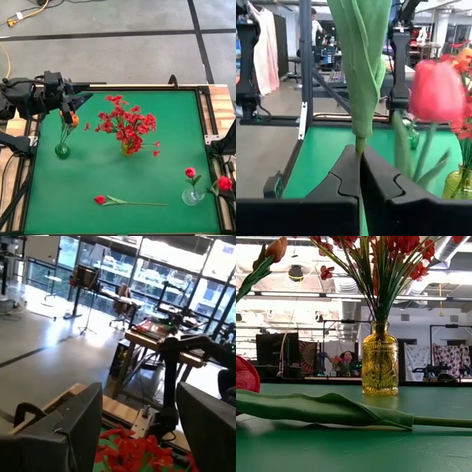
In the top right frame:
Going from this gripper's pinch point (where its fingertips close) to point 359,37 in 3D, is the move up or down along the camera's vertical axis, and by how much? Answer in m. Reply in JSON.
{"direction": "up", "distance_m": 0.053}

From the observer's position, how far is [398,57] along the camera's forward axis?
0.85 m

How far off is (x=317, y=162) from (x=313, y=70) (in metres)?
0.35

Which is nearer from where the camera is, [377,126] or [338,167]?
[338,167]

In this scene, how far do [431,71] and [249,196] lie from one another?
1.86 meters

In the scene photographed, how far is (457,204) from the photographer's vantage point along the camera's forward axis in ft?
0.12

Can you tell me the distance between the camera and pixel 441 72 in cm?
14.4

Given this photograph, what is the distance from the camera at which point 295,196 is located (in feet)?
1.65

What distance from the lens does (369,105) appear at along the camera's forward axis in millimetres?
100

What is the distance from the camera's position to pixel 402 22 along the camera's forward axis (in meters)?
0.81

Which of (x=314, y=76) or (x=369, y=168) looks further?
(x=314, y=76)

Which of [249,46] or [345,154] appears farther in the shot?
[249,46]

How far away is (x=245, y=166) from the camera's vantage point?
2.03m

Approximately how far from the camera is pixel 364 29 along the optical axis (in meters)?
0.09

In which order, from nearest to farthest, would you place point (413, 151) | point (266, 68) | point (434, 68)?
point (434, 68) → point (413, 151) → point (266, 68)

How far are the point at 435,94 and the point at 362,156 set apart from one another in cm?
7.5

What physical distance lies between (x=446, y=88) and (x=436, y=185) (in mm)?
507

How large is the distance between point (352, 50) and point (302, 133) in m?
0.72

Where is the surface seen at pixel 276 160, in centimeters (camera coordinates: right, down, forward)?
(-81.2, 44.1, 216.8)

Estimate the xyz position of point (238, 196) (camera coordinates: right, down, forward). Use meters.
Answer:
(-0.930, 0.630, 1.635)

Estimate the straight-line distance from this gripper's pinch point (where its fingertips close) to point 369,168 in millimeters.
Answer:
30

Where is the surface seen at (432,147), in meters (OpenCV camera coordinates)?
(0.283, 0.106, 0.791)

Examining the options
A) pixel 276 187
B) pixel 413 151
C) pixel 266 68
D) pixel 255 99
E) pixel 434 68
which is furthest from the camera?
pixel 266 68

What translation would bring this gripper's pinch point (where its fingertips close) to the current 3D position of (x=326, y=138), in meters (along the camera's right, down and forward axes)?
(-0.110, 0.059, 0.698)

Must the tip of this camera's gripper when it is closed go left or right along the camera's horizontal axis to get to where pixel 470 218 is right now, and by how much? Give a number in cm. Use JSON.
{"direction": "right", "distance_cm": 1.7}

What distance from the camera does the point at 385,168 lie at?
79mm

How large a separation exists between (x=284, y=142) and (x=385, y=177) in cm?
262.7
